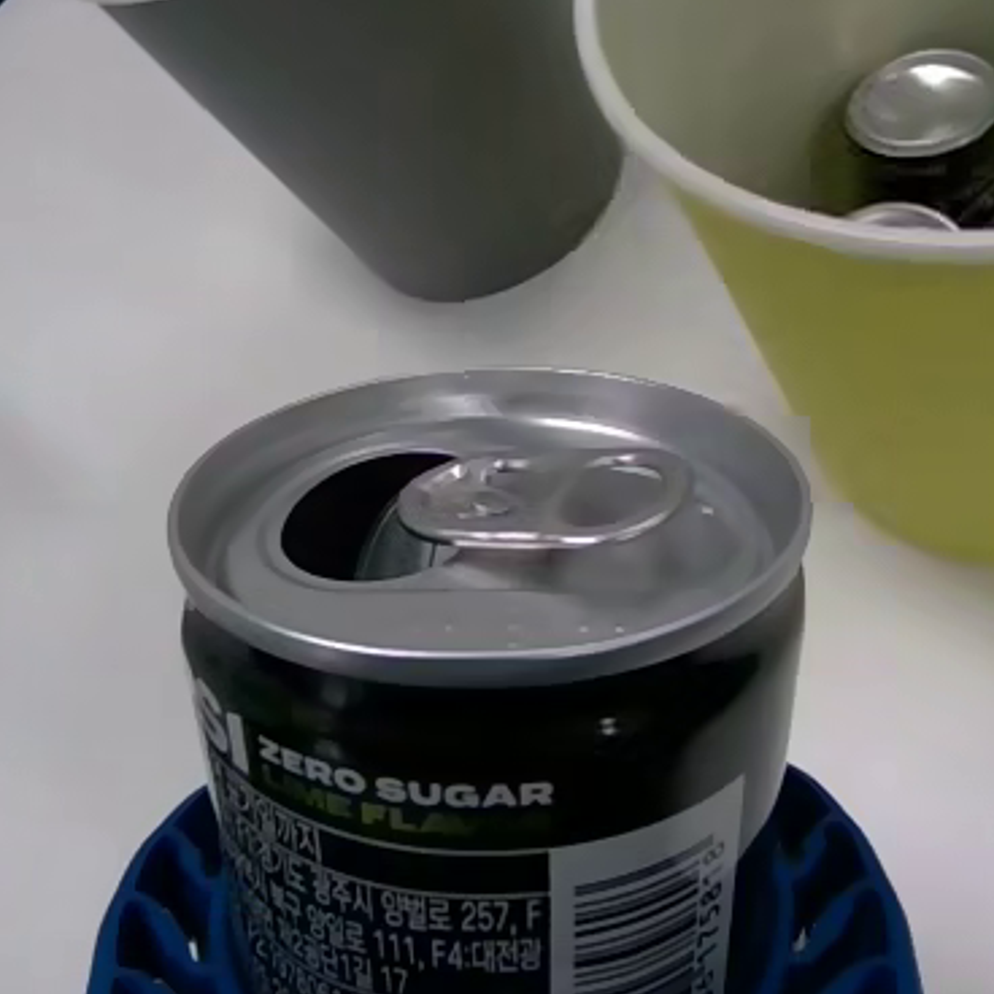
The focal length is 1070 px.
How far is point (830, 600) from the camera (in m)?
0.40
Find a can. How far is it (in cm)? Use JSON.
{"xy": [946, 131], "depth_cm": 35.3}
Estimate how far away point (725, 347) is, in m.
0.47
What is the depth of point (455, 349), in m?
0.53
